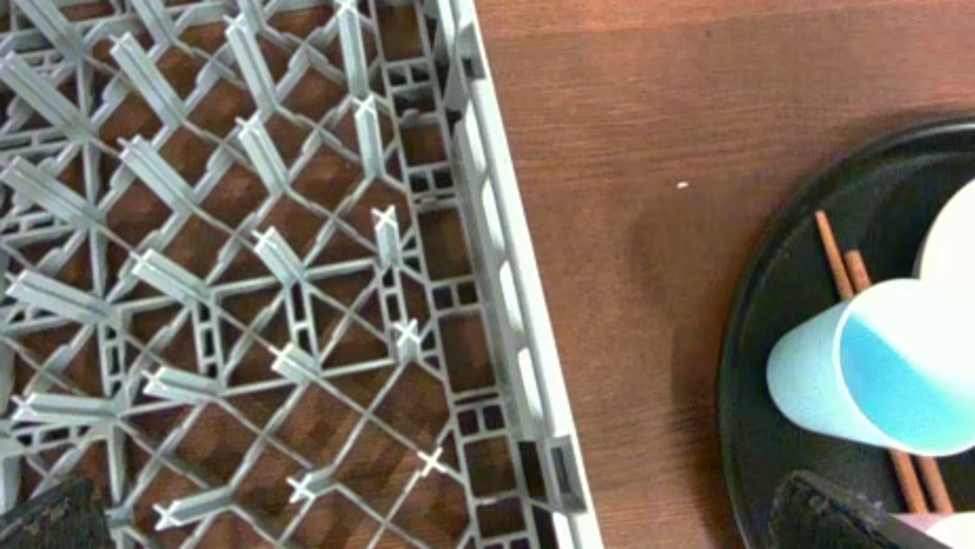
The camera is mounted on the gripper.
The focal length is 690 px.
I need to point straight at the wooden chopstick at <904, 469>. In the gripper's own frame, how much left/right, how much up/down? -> right: 24.8cm / down: 18.5cm
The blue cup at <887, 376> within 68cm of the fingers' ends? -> yes
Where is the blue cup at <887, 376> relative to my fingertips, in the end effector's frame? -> right: 22.3cm / down: 12.6cm / forward: 21.3cm
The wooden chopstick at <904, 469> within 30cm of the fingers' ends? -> no
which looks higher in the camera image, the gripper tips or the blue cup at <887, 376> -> the blue cup at <887, 376>
